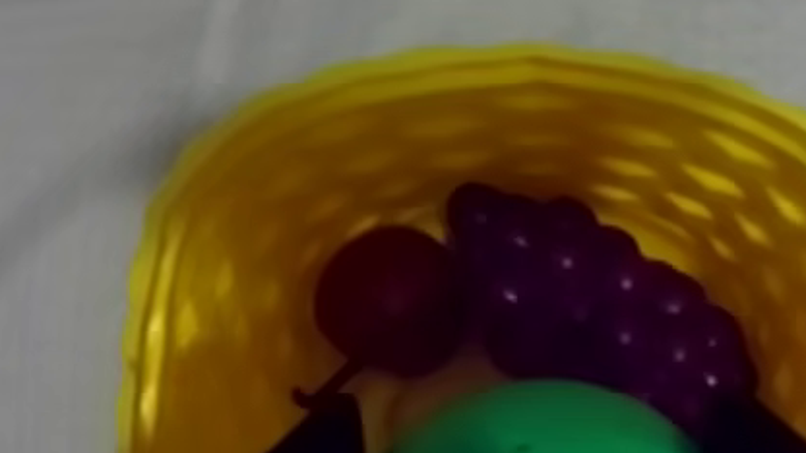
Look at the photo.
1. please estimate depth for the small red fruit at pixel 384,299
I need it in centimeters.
24.0
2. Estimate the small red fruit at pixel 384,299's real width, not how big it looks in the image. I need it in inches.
2.0
